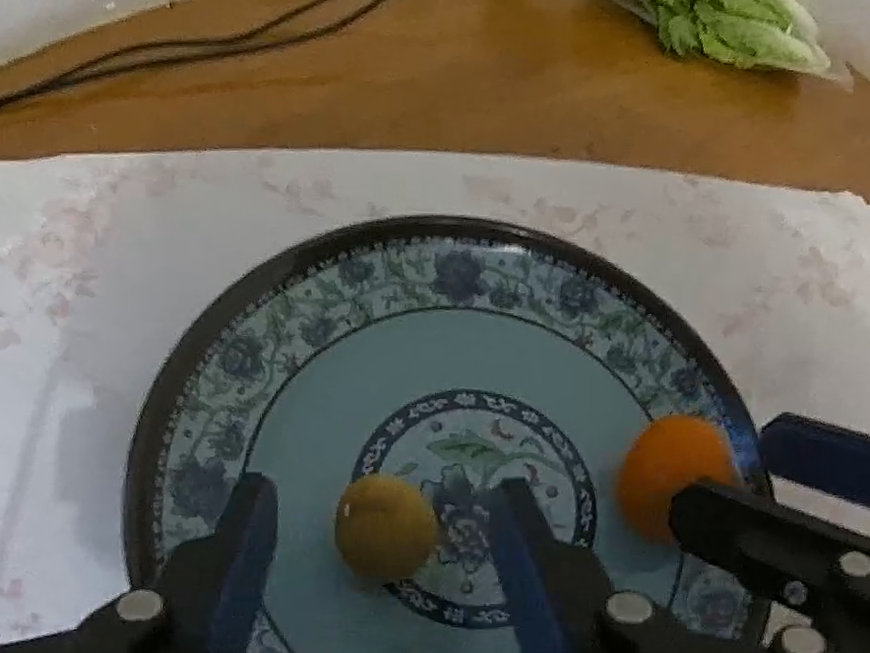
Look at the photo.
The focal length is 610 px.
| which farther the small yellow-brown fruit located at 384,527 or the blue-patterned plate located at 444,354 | the blue-patterned plate |
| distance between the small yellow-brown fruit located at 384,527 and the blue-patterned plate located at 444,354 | 6.4 centimeters |
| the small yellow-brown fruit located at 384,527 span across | 2.3 centimeters |
